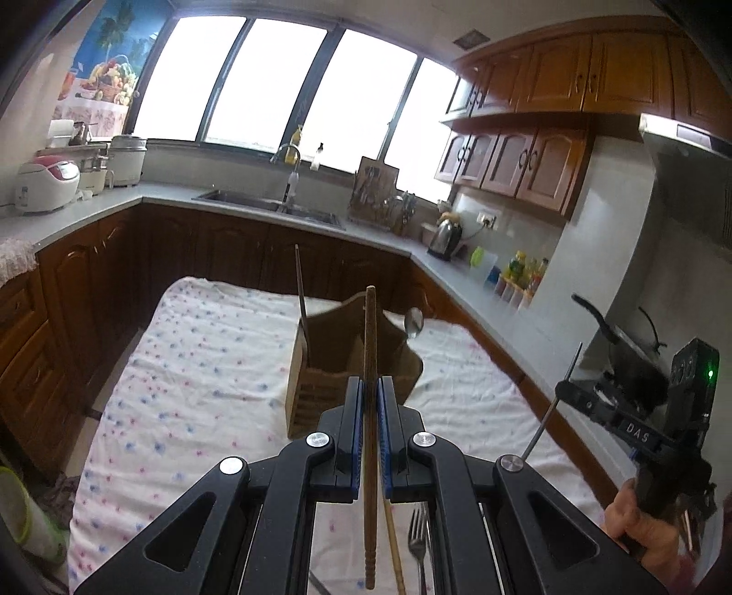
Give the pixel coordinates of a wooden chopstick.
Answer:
[369,412]

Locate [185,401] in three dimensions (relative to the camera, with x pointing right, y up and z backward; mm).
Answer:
(-248, -118, -303)

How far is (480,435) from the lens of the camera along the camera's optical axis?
17.37 inches

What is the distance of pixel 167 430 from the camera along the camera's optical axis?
0.830 feet

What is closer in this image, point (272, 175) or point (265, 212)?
point (265, 212)

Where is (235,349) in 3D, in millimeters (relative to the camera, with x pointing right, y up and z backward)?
(-227, -61, -433)

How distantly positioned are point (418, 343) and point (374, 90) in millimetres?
1903

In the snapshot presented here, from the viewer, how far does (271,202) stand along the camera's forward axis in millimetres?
1516

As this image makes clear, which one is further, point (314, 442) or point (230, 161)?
point (230, 161)

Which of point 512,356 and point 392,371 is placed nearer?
point 392,371

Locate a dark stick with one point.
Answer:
(302, 298)

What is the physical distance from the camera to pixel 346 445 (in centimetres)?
7.8

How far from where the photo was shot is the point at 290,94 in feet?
4.75

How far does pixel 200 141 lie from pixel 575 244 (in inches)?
87.85

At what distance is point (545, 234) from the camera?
1230 mm

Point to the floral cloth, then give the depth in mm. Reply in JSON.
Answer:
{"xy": [192, 375], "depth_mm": 346}

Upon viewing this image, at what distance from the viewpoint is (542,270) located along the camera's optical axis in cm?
119.4

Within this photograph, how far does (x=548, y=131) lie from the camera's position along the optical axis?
0.90 meters

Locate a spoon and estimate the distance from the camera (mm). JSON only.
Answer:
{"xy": [413, 321], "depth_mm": 370}

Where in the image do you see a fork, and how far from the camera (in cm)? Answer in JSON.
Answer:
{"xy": [419, 540], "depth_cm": 24.2}

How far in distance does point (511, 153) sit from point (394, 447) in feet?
5.10

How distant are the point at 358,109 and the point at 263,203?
38.33 inches
